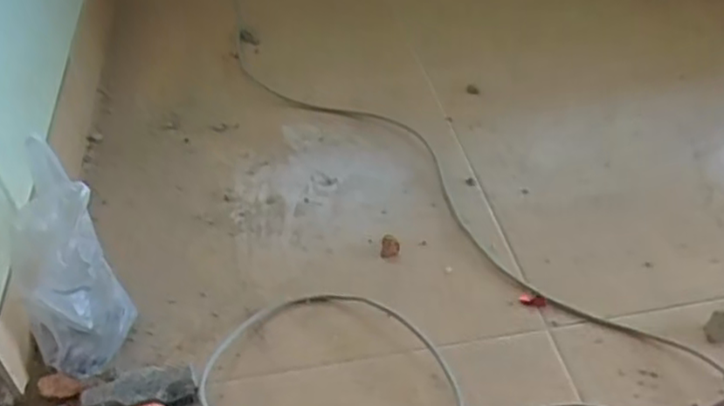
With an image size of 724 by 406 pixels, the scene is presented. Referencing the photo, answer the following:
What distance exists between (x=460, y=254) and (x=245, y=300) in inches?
9.08

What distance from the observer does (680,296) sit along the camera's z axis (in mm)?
684

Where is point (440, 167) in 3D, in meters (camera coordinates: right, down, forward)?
(0.091, -0.041, 0.802)

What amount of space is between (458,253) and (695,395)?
0.26m

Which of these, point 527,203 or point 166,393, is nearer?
point 166,393

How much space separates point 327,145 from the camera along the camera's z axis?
83.0 centimetres

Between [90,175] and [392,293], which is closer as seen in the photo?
[392,293]

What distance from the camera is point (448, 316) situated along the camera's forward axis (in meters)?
0.69

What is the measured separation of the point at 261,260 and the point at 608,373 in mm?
362

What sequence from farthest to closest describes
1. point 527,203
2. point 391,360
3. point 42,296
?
point 527,203 > point 391,360 > point 42,296

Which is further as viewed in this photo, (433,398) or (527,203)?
(527,203)

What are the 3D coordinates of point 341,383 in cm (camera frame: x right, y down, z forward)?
(-1.9, 16.8, 64.2)

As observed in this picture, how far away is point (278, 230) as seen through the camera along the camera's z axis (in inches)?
29.89

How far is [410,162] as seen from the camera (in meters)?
0.82

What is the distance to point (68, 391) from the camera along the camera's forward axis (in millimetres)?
624

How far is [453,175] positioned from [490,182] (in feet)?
0.14

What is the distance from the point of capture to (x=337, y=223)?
2.532 ft

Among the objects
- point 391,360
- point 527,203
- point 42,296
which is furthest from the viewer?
point 527,203

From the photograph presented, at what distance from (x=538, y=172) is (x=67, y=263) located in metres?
0.51

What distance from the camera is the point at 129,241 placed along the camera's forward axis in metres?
0.77

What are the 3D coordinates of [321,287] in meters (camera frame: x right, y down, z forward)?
(-0.042, 0.088, 0.715)

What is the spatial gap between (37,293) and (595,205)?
1.878ft

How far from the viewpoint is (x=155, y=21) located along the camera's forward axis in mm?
1137
